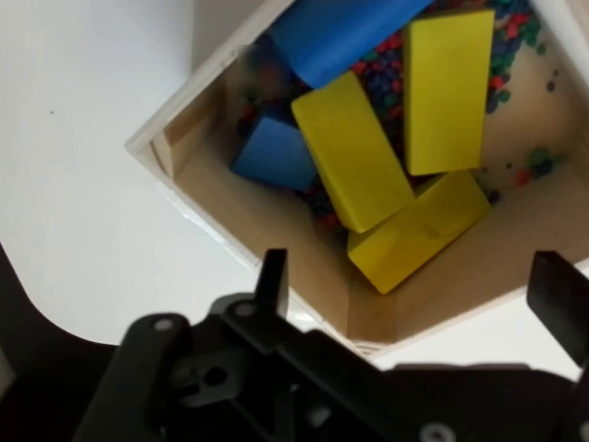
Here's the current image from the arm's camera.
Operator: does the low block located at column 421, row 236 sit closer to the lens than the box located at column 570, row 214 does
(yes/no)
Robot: No
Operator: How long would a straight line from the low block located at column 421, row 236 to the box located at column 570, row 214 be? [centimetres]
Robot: 6.7 centimetres
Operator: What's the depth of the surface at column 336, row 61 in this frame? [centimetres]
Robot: 16.2 centimetres
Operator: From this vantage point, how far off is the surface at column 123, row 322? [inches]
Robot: 12.5 inches
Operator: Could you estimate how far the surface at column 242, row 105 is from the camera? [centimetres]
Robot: 20.9 centimetres
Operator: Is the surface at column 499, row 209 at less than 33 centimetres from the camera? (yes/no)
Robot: Yes
